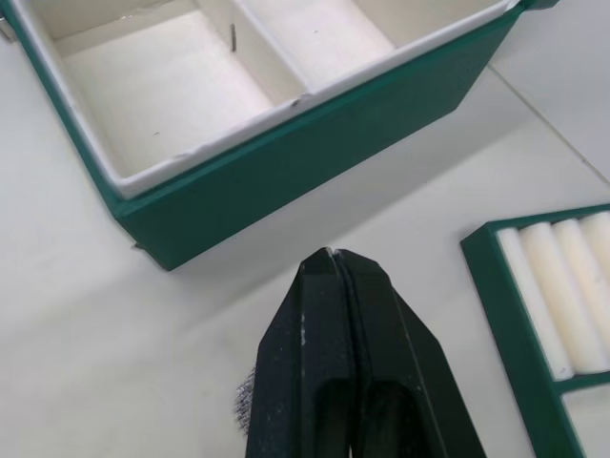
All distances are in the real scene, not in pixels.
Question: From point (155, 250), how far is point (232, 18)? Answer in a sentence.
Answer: The Euclidean distance from point (155, 250) to point (232, 18) measures 11.9cm.

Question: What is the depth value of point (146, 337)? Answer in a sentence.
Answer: The range from the camera to point (146, 337) is 14.4cm.

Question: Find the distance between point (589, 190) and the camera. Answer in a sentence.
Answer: The estimated depth of point (589, 190) from the camera is 18.9cm.

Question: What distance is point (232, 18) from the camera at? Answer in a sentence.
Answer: Looking through the camera, point (232, 18) is about 17.7cm away.

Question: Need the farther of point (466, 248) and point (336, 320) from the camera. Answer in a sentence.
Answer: Of point (466, 248) and point (336, 320), the more remote from the camera is point (466, 248).

